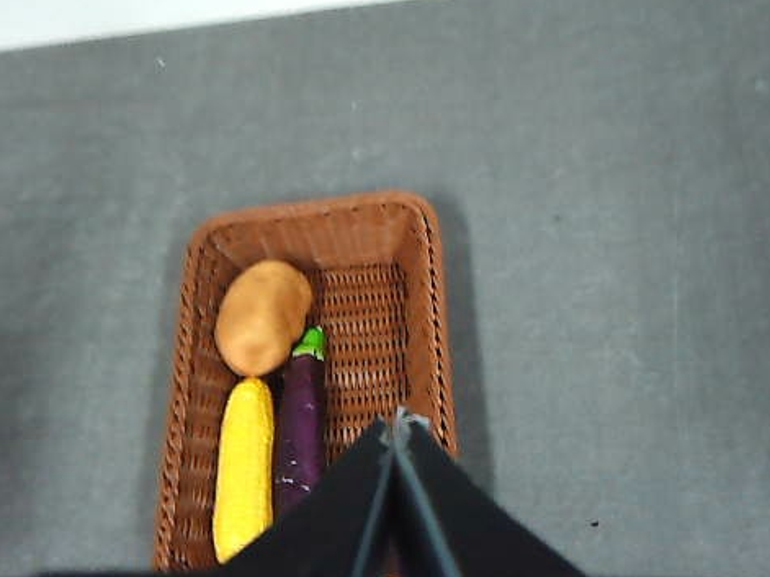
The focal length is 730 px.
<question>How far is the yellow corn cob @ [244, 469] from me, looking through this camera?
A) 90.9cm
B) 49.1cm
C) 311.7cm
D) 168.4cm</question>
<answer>B) 49.1cm</answer>
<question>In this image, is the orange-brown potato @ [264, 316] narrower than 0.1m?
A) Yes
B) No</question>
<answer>A) Yes</answer>
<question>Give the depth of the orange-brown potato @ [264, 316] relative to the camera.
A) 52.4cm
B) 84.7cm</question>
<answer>A) 52.4cm</answer>
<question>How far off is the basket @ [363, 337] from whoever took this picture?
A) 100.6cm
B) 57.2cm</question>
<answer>B) 57.2cm</answer>
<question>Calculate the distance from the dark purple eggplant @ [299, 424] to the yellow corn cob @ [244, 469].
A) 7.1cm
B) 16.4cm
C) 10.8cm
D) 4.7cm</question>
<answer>D) 4.7cm</answer>
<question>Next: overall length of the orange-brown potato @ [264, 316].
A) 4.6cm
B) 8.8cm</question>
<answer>B) 8.8cm</answer>
